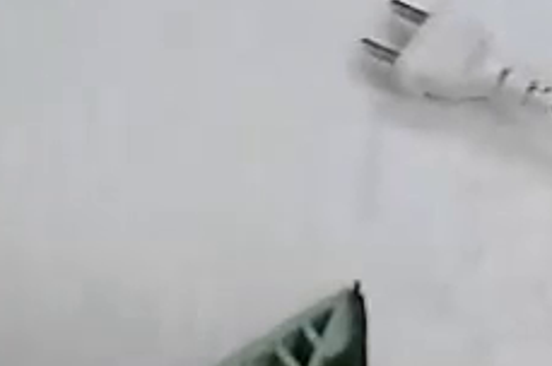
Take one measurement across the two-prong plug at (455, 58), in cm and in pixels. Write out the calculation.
Real size ~ 3.8 cm
Edges: (367, 38), (537, 77)
Size in the image = sqrt((537 - 367)**2 + (77 - 38)**2) = 174 px
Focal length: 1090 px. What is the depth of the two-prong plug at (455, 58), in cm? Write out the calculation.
Depth = focal length * real size / size in the image = 1090 * 3.8 / 174 = 23.8 cm
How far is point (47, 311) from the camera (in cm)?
22.6
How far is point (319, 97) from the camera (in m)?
0.236
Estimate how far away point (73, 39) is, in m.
0.244
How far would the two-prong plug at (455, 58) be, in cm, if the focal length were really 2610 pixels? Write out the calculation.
Depth = focal length * real size / size in the image = 2610 * 3.8 / 174 = 57.0 cm
